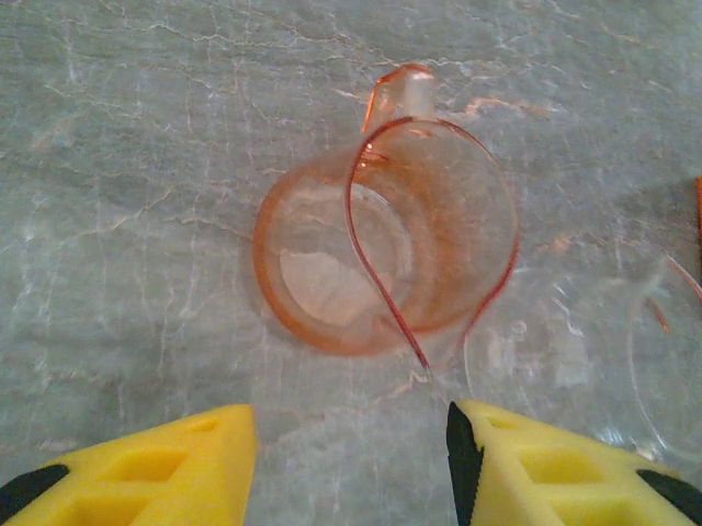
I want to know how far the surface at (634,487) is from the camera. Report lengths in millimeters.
Somewhere near 58 millimeters.

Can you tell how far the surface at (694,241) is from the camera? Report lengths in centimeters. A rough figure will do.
Maybe 37 centimeters.

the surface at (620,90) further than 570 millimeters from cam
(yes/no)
No.

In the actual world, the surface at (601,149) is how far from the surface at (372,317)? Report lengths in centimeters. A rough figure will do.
25 centimeters or so.

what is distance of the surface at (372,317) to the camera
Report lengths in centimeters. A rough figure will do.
Around 23 centimeters.

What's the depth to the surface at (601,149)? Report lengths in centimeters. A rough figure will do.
Close to 34 centimeters.

